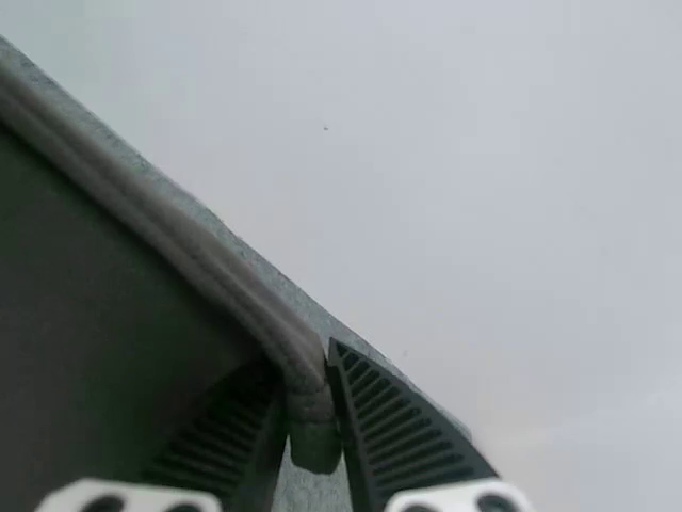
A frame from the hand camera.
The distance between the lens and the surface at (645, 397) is 513 mm.
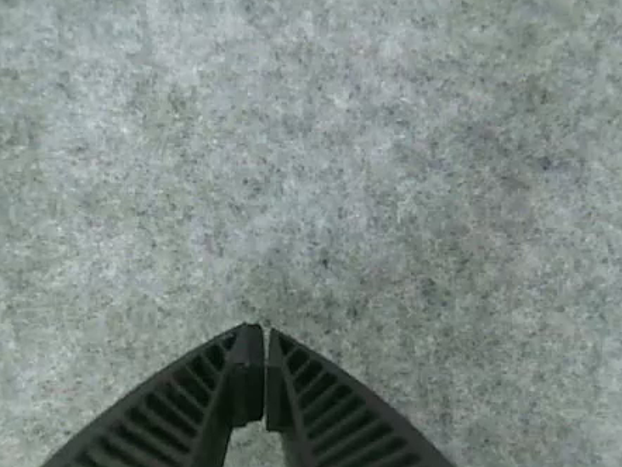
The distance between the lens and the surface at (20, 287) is 140 mm.
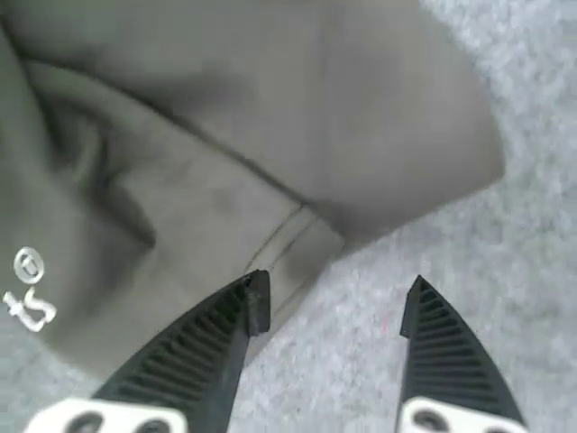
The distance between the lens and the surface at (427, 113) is 150 mm.
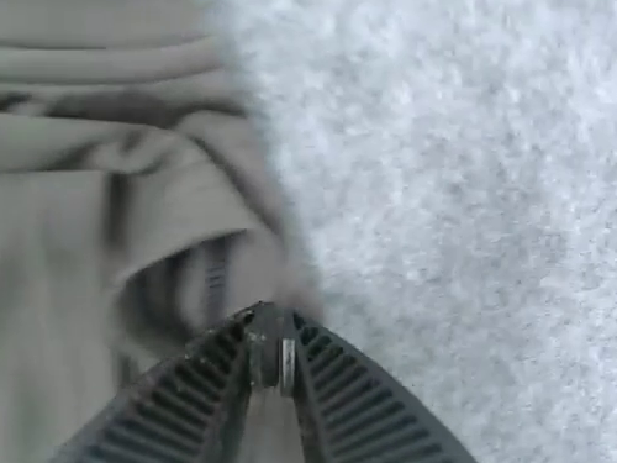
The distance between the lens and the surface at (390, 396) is 100 mm.
